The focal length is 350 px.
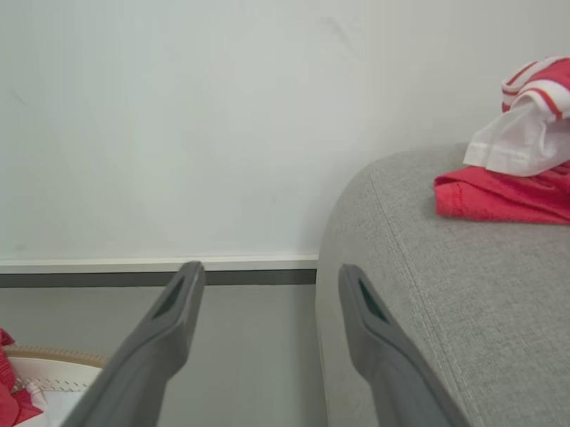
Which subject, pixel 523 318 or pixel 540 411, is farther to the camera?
pixel 523 318

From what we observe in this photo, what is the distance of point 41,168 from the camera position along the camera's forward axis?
1.709 feet

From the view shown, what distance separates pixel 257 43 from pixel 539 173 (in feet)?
1.130

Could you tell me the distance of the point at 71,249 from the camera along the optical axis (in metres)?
0.611

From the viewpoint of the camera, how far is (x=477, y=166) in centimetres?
27.2

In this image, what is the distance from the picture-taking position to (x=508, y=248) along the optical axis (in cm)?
22.3

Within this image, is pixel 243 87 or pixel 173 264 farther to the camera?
pixel 173 264

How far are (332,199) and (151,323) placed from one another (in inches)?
19.92

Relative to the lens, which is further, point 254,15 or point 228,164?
point 228,164

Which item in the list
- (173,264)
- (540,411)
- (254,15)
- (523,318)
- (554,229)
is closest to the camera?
(540,411)

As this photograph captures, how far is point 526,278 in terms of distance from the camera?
0.661 ft

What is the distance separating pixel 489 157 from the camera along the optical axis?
0.854 feet

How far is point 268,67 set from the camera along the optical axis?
460 mm

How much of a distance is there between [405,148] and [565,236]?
0.327m

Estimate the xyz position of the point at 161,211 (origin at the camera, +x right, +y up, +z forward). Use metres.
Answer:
(-0.211, 0.004, 0.574)

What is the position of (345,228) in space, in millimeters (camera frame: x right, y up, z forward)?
(59, -15, 343)

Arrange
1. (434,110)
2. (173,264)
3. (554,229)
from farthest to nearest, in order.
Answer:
(173,264) → (434,110) → (554,229)

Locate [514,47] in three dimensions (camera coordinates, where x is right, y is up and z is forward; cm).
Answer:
(29.3, 21.3, 45.6)

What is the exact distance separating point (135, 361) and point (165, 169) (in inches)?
19.57

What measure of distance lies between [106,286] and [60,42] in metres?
0.435

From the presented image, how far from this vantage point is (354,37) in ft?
1.458

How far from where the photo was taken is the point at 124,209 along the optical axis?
0.570m

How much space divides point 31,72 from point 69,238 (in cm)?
28.2
